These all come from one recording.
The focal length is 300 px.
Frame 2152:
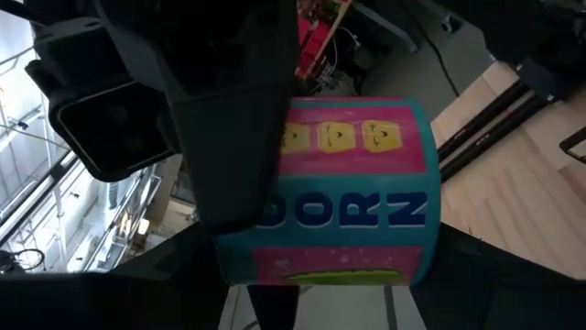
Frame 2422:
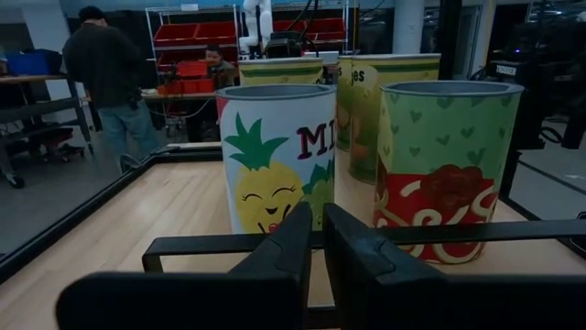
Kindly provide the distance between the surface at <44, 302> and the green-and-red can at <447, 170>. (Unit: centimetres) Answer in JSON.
{"answer_cm": 43.3}
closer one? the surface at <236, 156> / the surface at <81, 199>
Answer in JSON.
{"answer": "surface at <236, 156>"}
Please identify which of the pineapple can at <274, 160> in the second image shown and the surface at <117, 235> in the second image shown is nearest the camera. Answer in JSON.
{"answer": "pineapple can at <274, 160> in the second image shown"}
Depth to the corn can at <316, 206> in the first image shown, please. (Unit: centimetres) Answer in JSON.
{"answer_cm": 7.3}
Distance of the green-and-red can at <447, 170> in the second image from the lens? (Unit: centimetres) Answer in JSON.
{"answer_cm": 14.2}
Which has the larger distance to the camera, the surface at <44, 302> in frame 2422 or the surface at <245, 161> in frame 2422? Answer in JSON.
{"answer": "surface at <44, 302> in frame 2422"}
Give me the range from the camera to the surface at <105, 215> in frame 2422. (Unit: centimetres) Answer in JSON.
{"answer_cm": 51.8}
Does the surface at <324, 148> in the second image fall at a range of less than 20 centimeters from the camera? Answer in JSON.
{"answer": true}
